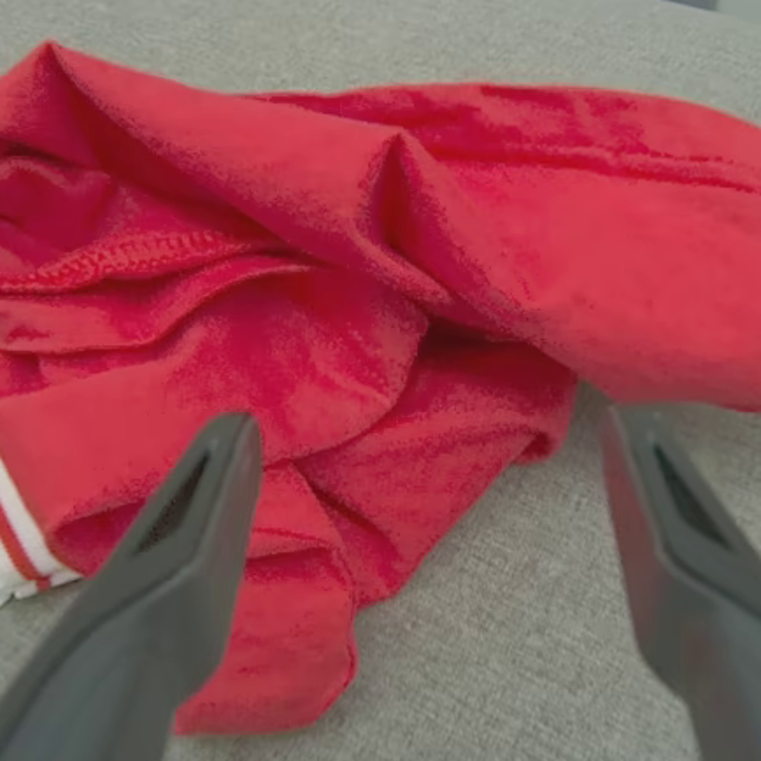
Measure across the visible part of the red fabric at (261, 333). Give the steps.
Actual size ≈ 15.3 cm
Edge pixels: (14, 478), (664, 100)
Size in the image = √((664 − 14)² + (478 − 100)²) = 752 px
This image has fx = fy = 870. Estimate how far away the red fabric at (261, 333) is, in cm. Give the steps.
Distance from the camera = focal length × actual size ÷ size in the image = 870 × 15.3 ÷ 752 = 17.7 cm
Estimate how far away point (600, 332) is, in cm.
16.7
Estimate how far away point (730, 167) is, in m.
0.183
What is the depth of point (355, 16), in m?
0.359
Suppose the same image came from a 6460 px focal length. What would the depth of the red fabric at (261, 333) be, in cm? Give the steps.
Distance from the camera = focal length × actual size ÷ size in the image = 6460 × 15.3 ÷ 752 = 131.4 cm
